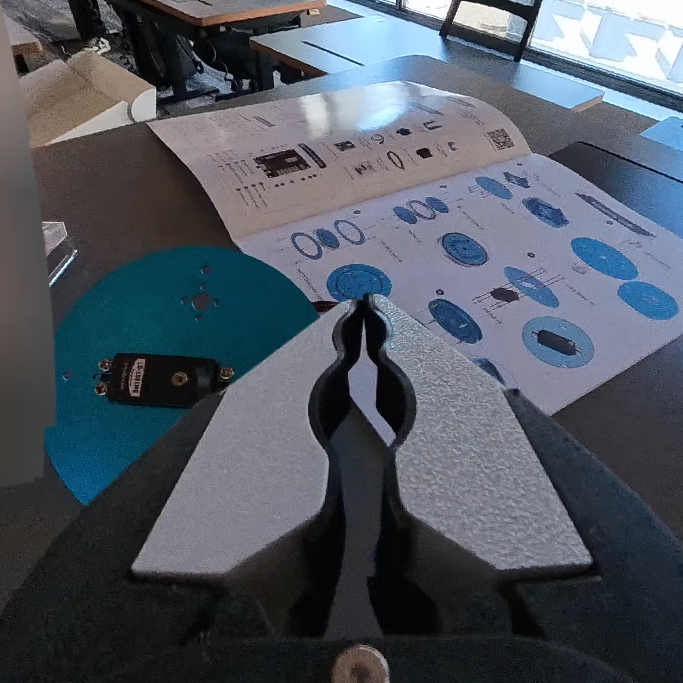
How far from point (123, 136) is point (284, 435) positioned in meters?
0.430

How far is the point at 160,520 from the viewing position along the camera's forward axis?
73mm

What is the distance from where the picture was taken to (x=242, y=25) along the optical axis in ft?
7.775

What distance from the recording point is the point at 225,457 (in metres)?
0.083

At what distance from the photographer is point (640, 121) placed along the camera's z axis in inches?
107.66

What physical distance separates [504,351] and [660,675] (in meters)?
0.219

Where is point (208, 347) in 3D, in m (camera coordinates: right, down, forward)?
(-0.055, 0.003, 0.206)

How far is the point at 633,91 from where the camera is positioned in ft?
9.654

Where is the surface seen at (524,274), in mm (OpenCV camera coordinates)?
(120, -43, 307)

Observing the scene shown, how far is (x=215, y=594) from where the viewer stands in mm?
63

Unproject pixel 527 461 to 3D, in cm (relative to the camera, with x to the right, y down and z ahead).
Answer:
(3.1, 2.0, 7.9)

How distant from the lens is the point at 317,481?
7.7 cm

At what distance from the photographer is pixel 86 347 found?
0.207m

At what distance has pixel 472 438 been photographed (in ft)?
0.275
